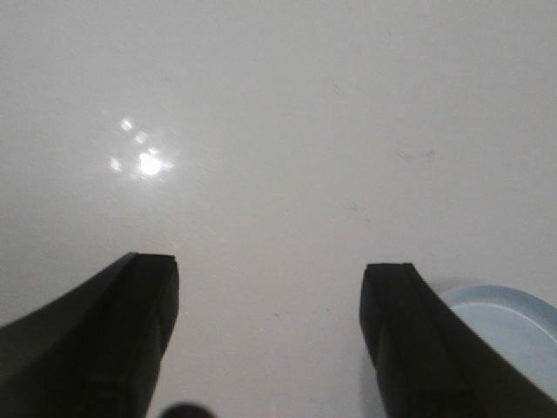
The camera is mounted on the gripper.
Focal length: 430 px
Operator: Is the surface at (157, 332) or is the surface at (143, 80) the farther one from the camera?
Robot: The surface at (143, 80)
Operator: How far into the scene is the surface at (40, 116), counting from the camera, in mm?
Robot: 400 mm
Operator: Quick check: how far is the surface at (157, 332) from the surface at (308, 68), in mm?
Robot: 379 mm
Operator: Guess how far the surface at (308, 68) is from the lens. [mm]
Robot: 435 mm
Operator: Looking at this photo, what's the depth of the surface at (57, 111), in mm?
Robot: 403 mm
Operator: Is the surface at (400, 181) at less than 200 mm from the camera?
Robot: No
